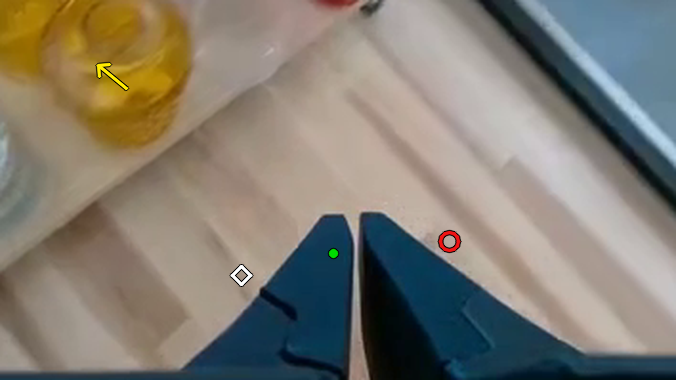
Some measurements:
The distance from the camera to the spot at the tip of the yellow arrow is 26.8 cm.
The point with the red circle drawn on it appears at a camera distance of 44.8 cm.
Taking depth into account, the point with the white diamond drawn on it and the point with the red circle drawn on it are 14.8 cm apart.
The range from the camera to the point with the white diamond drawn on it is 40.5 cm.
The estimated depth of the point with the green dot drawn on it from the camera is 8.8 cm.
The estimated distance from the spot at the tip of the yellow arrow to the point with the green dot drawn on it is 21.9 cm.
